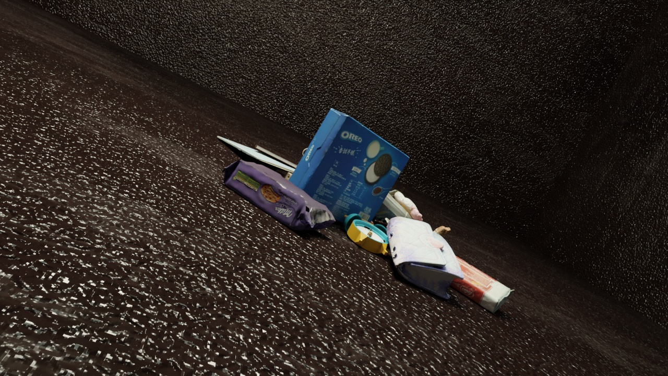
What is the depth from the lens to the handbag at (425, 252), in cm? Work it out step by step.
Edge pixels: (387, 223), (463, 278)
Real size across the view: about 17.4 cm
Apparent size = sqrt((463 - 387)^2 + (278 - 223)^2) = 94 px
Focal length: about 480 px
Depth = focal length * real size / apparent size = 480 * 17.4 / 94 = 88.9 cm
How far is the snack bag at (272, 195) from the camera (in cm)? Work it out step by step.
Edge pixels: (230, 165), (324, 228)
Real size across the view: about 20.4 cm
Apparent size = sqrt((324 - 230)^2 + (228 - 165)^2) = 113 px
Depth = focal length * real size / apparent size = 480 * 20.4 / 113 = 86.7 cm
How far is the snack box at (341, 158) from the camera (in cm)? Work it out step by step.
Edge pixels: (384, 139), (335, 219)
Real size across the view: about 19.5 cm
Apparent size = sqrt((384 - 335)^2 + (219 - 139)^2) = 94 px
Depth = focal length * real size / apparent size = 480 * 19.5 / 94 = 99.6 cm
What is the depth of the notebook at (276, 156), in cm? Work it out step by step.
Edge pixels: (255, 146), (296, 167)
Real size across the view: about 13.4 cm
Apparent size = sqrt((296 - 255)^2 + (167 - 146)^2) = 46 px
Depth = focal length * real size / apparent size = 480 * 13.4 / 46 = 139.8 cm
